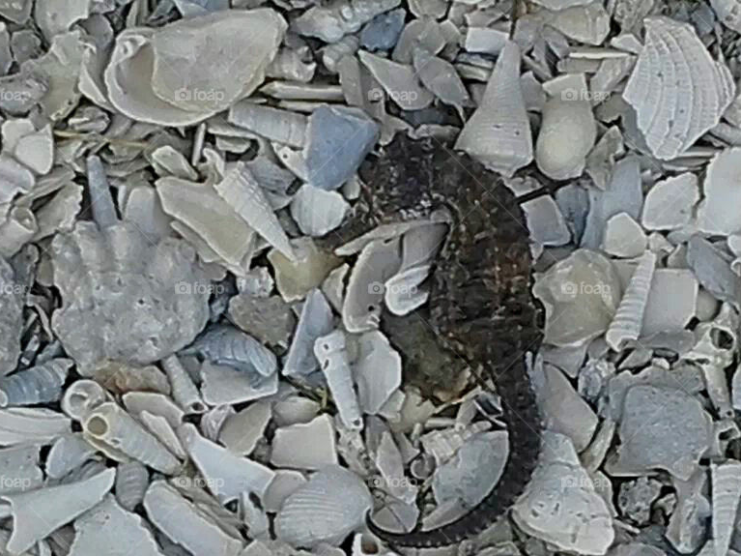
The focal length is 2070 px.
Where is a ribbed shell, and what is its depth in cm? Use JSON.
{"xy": [726, 503], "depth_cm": 34.8}
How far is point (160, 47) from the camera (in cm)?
34.7
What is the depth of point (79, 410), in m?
0.349
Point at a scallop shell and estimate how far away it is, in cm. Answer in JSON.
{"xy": [676, 88], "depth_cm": 35.3}
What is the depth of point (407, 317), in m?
0.355
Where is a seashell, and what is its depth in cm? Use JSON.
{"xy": [175, 72], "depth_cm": 34.8}
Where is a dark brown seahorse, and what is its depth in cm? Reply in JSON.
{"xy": [467, 298], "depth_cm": 34.6}
